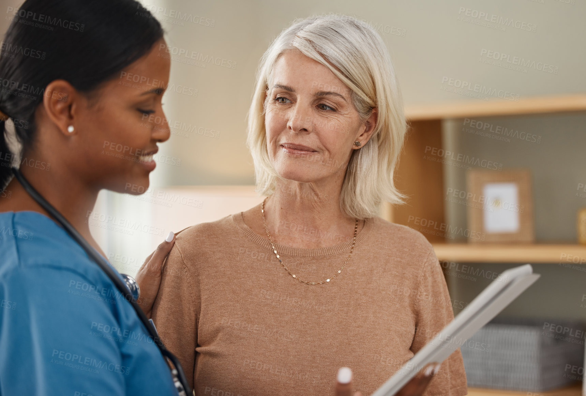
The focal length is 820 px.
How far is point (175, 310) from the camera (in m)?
1.12
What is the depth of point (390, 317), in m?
1.15
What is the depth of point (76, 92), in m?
0.85
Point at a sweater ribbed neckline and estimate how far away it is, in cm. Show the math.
Location: (301, 250)
Edge pixels: (238, 228), (365, 239)
Apparent size = √((365 − 238)² + (239 − 228)²) = 127 px
Actual size ≈ 18.5 cm
Distance = focal length × actual size ÷ apparent size = 820 × 18.5 ÷ 127 = 119.4 cm
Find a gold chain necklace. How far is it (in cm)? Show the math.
Location: (283, 263)
Edge pixels: (267, 235), (346, 263)
Apparent size = √((346 − 267)² + (263 − 235)²) = 84 px
Actual size ≈ 12.3 cm
Distance = focal length × actual size ÷ apparent size = 820 × 12.3 ÷ 84 = 120.1 cm
